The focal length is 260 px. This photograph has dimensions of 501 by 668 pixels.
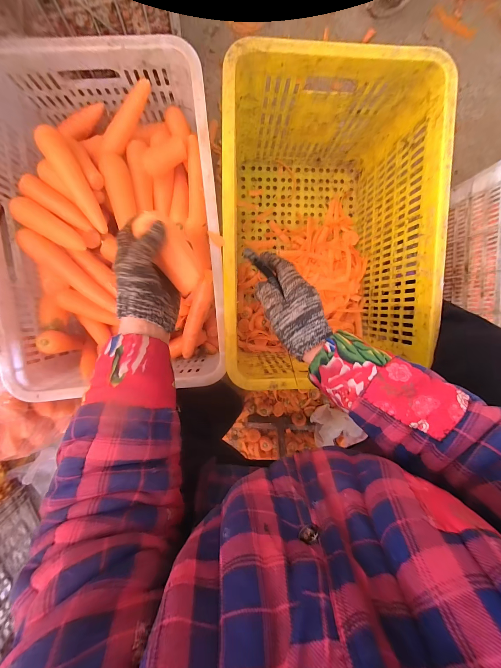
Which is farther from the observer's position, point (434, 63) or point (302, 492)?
point (434, 63)

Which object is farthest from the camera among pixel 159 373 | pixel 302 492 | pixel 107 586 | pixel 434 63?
pixel 434 63

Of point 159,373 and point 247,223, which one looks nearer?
point 159,373

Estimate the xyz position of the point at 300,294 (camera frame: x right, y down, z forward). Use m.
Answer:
(0.057, -0.045, 0.294)

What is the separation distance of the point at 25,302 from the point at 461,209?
0.901 meters

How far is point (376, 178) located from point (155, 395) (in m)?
0.665

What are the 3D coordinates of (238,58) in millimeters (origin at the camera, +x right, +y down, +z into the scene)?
(-18, -406, 381)

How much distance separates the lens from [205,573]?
0.539 feet

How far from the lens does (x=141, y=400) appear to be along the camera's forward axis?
0.252m

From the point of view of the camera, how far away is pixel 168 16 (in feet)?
1.576

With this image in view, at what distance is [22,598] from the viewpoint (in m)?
0.178

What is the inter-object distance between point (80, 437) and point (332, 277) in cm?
58.1

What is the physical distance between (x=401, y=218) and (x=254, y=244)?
336 mm

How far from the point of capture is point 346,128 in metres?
0.548

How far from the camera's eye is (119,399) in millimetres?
244

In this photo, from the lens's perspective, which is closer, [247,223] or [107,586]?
[107,586]

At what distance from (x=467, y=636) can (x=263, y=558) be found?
10.2 cm

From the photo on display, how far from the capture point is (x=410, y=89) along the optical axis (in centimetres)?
44.6

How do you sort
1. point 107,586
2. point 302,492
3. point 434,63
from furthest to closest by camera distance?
point 434,63 > point 302,492 > point 107,586

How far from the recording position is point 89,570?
0.180 m

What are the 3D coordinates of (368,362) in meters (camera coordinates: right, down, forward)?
(0.125, 0.030, 0.273)

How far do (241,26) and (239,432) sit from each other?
105.3 cm

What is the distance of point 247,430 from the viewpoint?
0.734m
